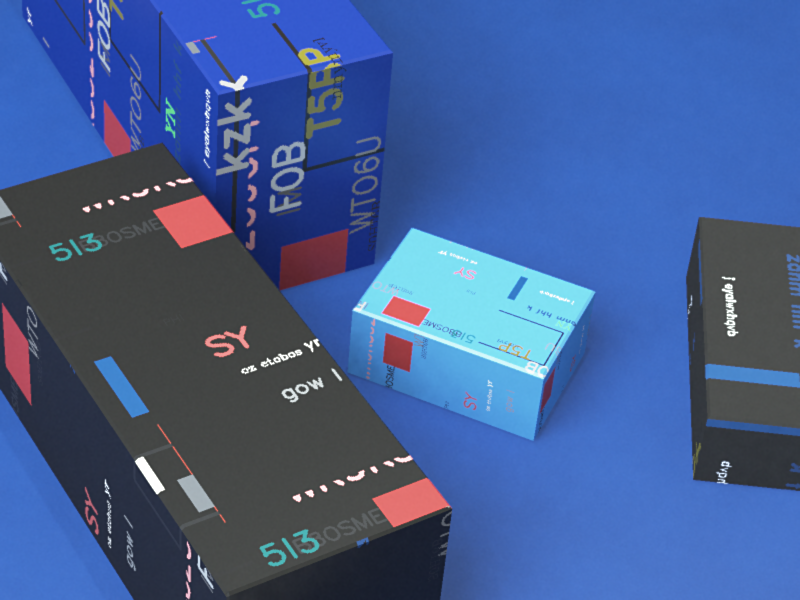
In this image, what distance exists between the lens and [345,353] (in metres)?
0.724

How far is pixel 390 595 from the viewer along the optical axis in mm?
606

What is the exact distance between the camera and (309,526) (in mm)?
586

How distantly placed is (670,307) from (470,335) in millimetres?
92

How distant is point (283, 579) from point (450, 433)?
13.7 cm

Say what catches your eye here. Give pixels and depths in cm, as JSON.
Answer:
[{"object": "box", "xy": [470, 333], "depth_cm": 69.3}]

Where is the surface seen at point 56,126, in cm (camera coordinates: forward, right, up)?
(80.1, -12.3, 6.2)

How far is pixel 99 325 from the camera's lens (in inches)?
25.09

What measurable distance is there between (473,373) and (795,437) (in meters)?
0.100

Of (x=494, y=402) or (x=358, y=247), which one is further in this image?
(x=358, y=247)

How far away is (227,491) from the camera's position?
1.946ft

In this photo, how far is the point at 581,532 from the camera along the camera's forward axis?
0.674 meters

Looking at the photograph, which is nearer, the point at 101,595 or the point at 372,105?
the point at 101,595

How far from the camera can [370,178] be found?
2.394 ft

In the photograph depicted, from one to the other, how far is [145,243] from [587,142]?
0.214 meters

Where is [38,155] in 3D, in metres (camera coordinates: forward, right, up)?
(0.788, -0.128, 0.051)

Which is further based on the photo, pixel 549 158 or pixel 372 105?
pixel 549 158

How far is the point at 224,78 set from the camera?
68.1 centimetres
